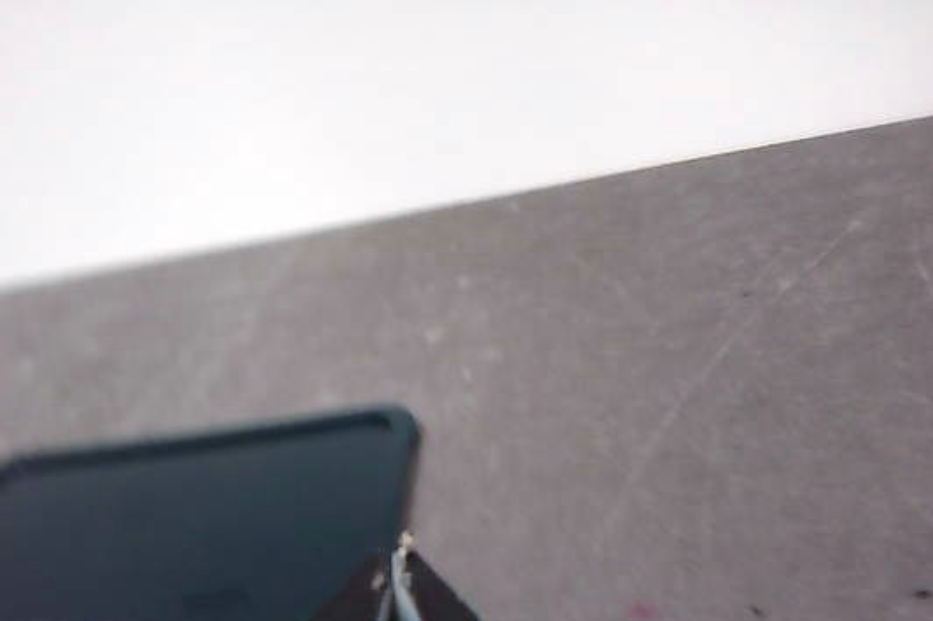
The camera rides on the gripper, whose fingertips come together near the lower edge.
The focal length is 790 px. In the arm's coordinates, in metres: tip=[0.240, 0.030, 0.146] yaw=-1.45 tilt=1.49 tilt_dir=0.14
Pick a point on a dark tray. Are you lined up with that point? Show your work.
Dark tray: at (186, 525)
Going straight down, the gripper lands: below the picture
Error right in the picture ≈ -0.126 m
Error up in the picture ≈ 0.226 m
Picture right, in the arm's axes = (cos(yaw), sin(yaw)) = (cos(-1.45), sin(-1.45)) = (0.121, -0.993)
Picture up, in the arm's axes = (-sin(yaw), cos(yaw)) = (0.993, 0.121)
Move = error right × picture right + error up × picture up = -0.126 × (0.121, -0.993) + 0.226 × (0.993, 0.121) = (0.209, 0.152) m
Goal = tip + move = (0.240, 0.030) + (0.209, 0.152) = (0.449, 0.182) m
Distance to move = √(0.209² + 0.152²) = 0.258 m
Lined up (within 0.02 m)? 0.258 ≥ 0.02, so no
